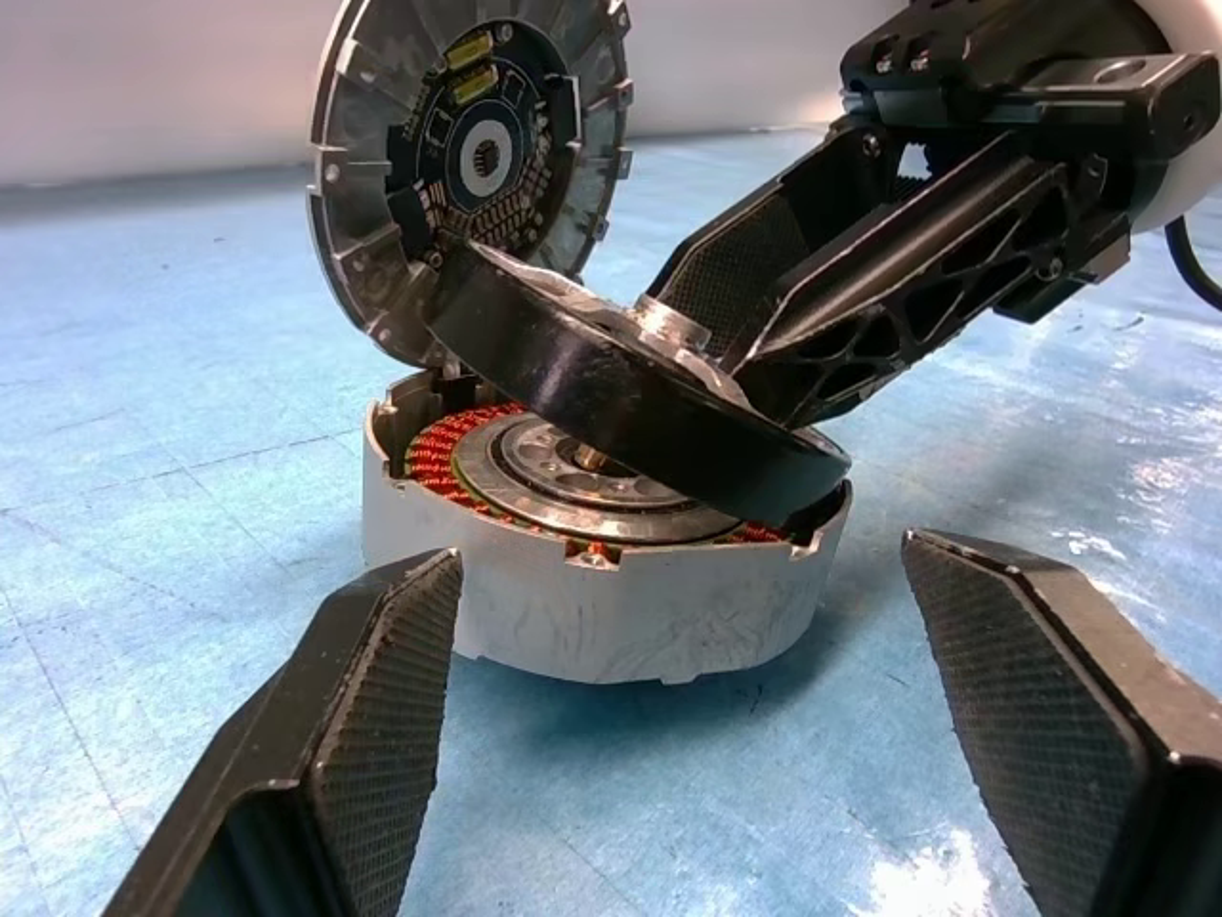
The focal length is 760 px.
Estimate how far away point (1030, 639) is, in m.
0.075
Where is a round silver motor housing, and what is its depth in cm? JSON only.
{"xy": [676, 612], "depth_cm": 11.6}
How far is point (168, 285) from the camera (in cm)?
30.6
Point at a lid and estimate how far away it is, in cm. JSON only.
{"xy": [468, 119], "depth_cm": 13.3}
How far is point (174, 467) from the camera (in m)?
0.190
